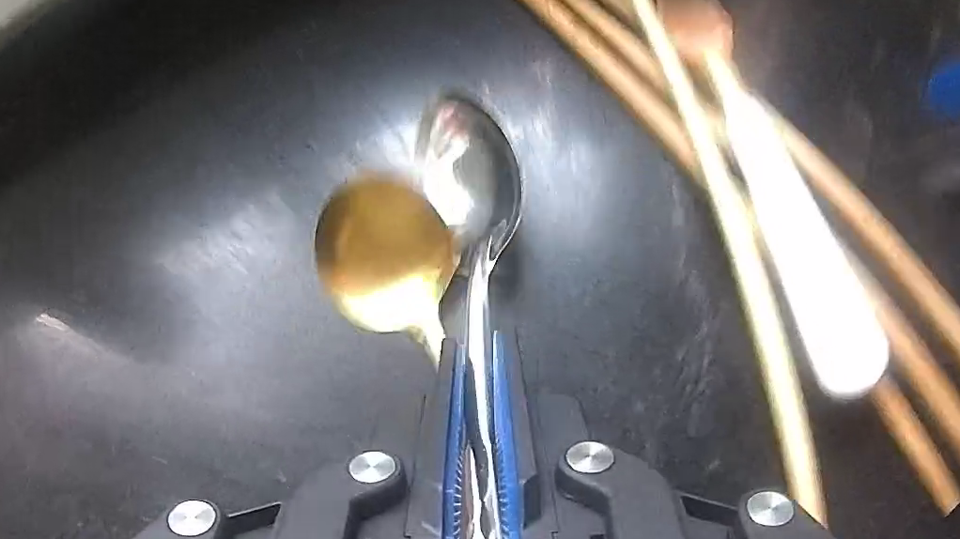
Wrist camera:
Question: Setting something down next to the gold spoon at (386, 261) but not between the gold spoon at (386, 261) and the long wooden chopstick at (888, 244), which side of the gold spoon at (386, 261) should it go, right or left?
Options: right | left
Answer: left

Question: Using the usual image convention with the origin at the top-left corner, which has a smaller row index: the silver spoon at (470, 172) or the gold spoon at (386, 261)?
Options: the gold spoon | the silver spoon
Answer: the silver spoon

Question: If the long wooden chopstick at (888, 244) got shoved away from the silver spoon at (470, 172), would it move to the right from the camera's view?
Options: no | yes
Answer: yes

